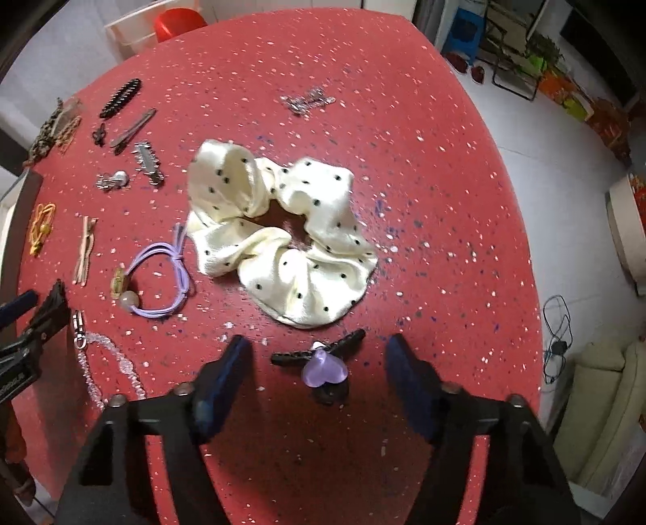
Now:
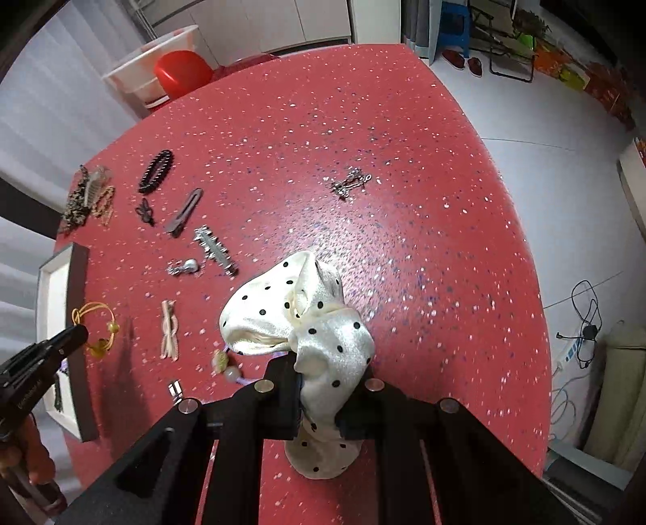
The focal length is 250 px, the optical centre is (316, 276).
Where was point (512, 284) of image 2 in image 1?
[498, 238]
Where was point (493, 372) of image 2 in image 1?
[472, 343]
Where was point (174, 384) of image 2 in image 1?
[77, 315]
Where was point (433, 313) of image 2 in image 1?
[393, 249]
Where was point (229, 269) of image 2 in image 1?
[155, 181]
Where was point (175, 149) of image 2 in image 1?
[145, 79]
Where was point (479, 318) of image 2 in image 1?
[456, 269]
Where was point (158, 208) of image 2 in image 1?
[111, 130]
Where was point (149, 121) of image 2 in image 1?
[130, 61]
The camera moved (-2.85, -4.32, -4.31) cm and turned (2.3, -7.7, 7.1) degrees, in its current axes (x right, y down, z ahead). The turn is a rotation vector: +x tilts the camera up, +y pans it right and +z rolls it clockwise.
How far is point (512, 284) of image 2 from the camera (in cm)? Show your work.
Same point in image 1: (498, 238)
Lens distortion: too large to triangulate
Depth ≈ 16.1 cm
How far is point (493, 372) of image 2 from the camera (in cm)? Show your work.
Same point in image 1: (472, 343)
Lens distortion: too large to triangulate
Depth ≈ 15.0 cm
